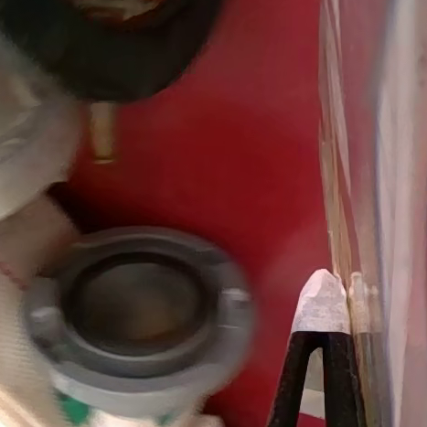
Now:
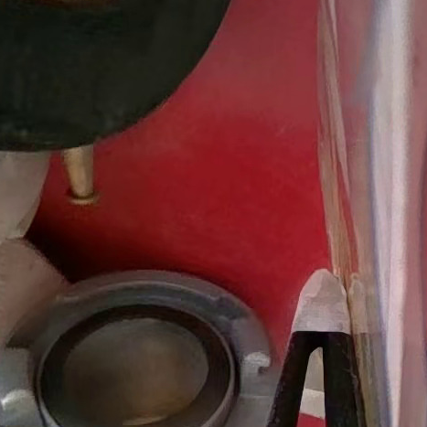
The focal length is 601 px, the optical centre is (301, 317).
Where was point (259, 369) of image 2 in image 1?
[237, 303]
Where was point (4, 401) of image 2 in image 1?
[37, 315]
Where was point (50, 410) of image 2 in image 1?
[72, 324]
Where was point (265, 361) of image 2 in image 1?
[243, 296]
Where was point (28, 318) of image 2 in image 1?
[54, 257]
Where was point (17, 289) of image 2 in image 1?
[45, 235]
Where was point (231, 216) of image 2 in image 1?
[219, 182]
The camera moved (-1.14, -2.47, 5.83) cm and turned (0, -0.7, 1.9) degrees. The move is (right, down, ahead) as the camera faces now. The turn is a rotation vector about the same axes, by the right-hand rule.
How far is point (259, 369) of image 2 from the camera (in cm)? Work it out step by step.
Match in image 1: (237, 303)
Lens distortion: small
Without the rotation = (237, 303) rotated by (0, 0.7, -1.9) degrees = (244, 305)
Shift in y = 305 - 369 = -64 px
Pixels from centre = 305 - 317 = -12 px
Depth = (focal length * move down - pixels from centre * move ahead) / shift = (601 * (-2.47) - (-12) * 5.83) / (-64) = (-1484.47 - (-69.96)) / (-64) = -1414.51 / (-64) = 22.1 cm
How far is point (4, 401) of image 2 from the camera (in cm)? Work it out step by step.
Match in image 1: (37, 315)
Lens distortion: small
Without the rotation = (37, 315) rotated by (0, 0.7, -1.9) degrees = (46, 324)
Shift in y = 324 - 401 = -77 px
Pixels from centre = 324 - 317 = 7 px
Depth = (focal length * move down - pixels from centre * move ahead) / shift = (601 * (-2.47) - 7 * 5.83) / (-77) = (-1484.47 - 40.81) / (-77) = -1525.28 / (-77) = 19.8 cm
